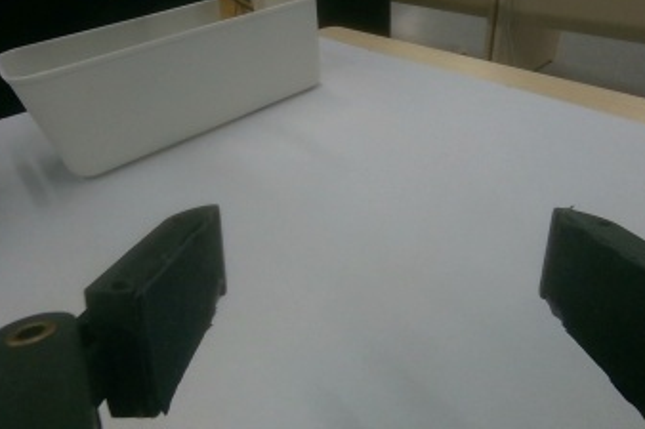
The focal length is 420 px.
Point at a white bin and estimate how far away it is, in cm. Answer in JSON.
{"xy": [124, 86], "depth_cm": 33.4}
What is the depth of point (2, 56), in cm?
35.0
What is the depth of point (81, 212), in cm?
31.9
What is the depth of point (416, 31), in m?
2.562
